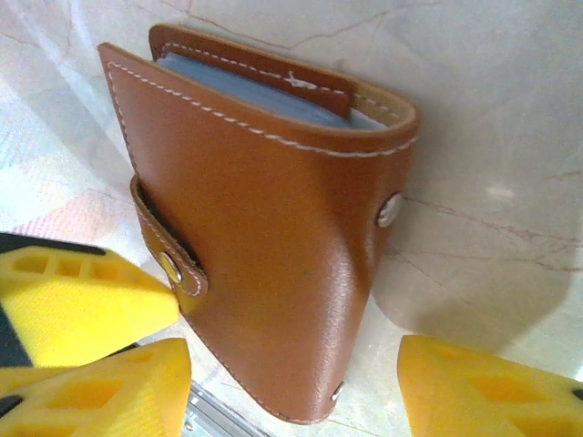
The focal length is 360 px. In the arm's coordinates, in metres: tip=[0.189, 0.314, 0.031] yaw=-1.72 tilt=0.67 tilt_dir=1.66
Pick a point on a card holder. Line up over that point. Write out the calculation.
Card holder: at (266, 190)
Going straight down, the gripper lands at: (293, 354)
Offset right in the picture ~ -0.003 m
Offset up in the picture ~ 0.049 m
Picture right, in the arm's axes = (cos(yaw), sin(yaw)) = (cos(-1.72), sin(-1.72)) = (-0.149, -0.989)
Picture up, in the arm's axes = (-sin(yaw), cos(yaw)) = (0.989, -0.149)
Move = offset right * picture right + offset up * picture up = -0.003 * (-0.149, -0.989) + 0.049 * (0.989, -0.149) = (0.049, -0.004) m
Goal = tip + move = (0.189, 0.314) + (0.049, -0.004) = (0.238, 0.310) m
Length of the move = sqrt(0.049**2 + (-0.004)**2) = 0.049 m
Lined up before moving (within 0.02 m)? 0.049 >= 0.02, so no
